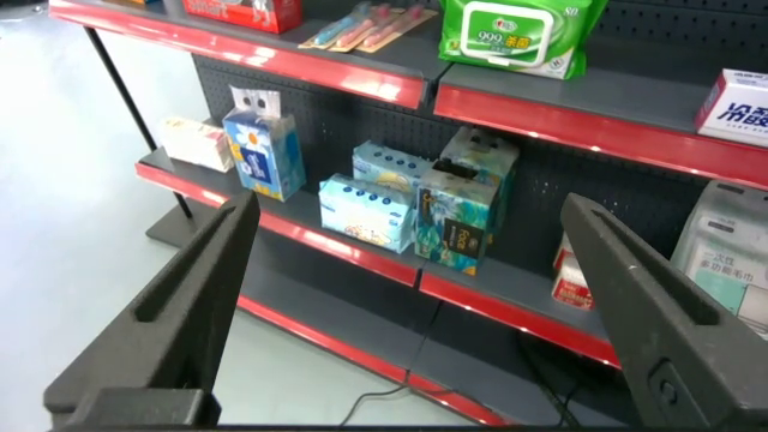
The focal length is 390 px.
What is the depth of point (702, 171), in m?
0.438
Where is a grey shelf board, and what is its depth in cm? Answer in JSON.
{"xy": [646, 83], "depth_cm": 52.8}
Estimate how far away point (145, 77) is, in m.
2.355
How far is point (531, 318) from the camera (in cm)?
73.3
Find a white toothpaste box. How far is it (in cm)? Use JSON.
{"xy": [732, 118], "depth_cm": 41.5}
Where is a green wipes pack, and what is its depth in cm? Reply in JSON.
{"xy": [513, 35], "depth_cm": 51.4}
